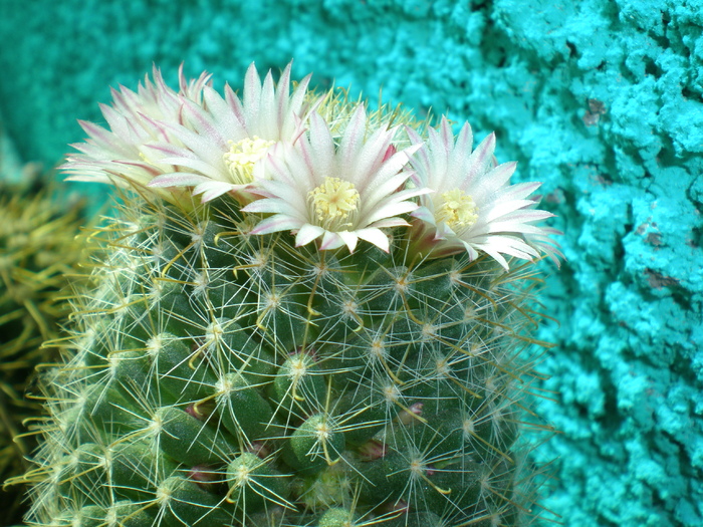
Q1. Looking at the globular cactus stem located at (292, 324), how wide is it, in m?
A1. About 0.055 m.

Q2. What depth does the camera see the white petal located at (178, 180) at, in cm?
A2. I'd say 10.1 cm.

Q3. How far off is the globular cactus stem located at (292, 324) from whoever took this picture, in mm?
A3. 103 mm.

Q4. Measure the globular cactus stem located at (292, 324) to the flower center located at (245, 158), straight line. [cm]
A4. I get 1.9 cm.

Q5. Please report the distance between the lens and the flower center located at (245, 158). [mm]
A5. It's about 104 mm away.

